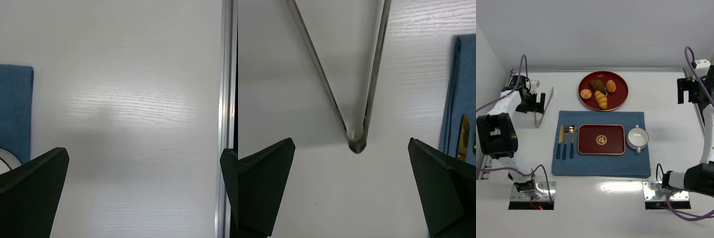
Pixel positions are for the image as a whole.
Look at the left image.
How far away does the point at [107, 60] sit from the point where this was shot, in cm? 41.5 cm, roughly.
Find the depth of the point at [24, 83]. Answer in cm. It's roughly 40.6 cm from the lens.
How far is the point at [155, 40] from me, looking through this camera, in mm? It's 419 mm away.
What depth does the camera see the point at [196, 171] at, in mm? The depth is 428 mm.
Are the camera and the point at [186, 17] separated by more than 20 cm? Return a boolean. True
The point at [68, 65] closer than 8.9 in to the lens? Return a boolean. False
